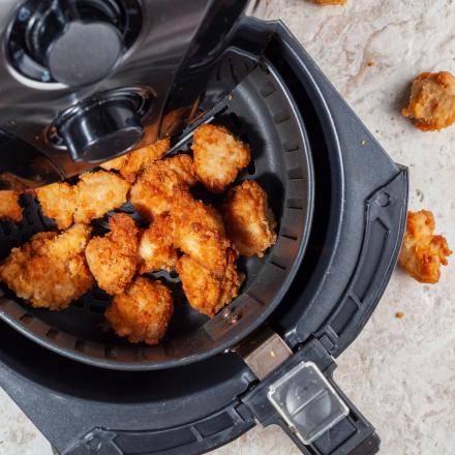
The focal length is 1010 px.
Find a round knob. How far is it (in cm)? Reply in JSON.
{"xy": [101, 131], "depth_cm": 45.4}
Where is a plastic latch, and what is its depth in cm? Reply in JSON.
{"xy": [307, 401], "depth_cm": 52.6}
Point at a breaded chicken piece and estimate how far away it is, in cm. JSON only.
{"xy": [49, 268], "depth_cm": 58.5}
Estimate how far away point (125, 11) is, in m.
0.428
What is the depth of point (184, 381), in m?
0.577
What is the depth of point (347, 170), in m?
0.552
